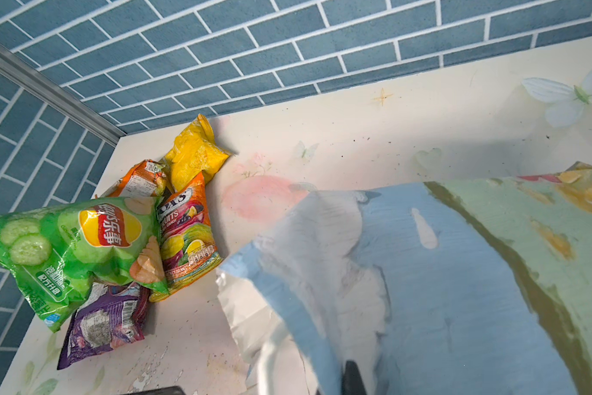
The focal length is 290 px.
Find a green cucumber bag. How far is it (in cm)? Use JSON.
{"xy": [63, 247], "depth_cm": 35.9}
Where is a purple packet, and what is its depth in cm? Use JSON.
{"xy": [106, 322], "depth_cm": 42.4}
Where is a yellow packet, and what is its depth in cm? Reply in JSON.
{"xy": [196, 155], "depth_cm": 51.4}
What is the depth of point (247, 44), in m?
0.48
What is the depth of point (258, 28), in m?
0.45
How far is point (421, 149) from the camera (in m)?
0.41
